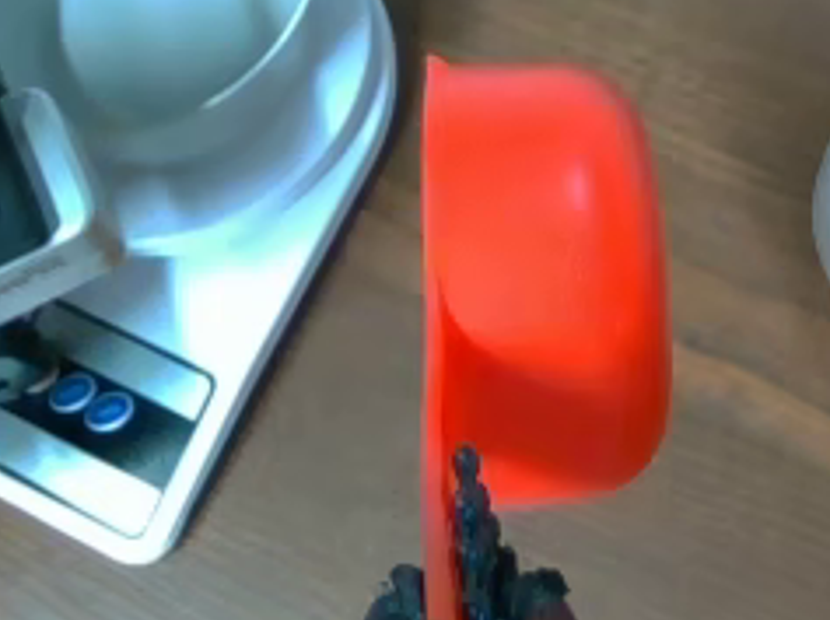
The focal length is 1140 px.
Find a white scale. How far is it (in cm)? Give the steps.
Position in the image: (92, 453)
Edge pixels: (36, 517), (391, 48)
Apparent size = √((391 − 36)² + (517 − 48)²) = 588 px
Real size ≈ 18.8 cm
Distance = focal length × real size ÷ apparent size = 1140 × 18.8 ÷ 588 = 36.4 cm
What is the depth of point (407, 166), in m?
0.392
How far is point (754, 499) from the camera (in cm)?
34.5
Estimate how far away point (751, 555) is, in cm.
33.9
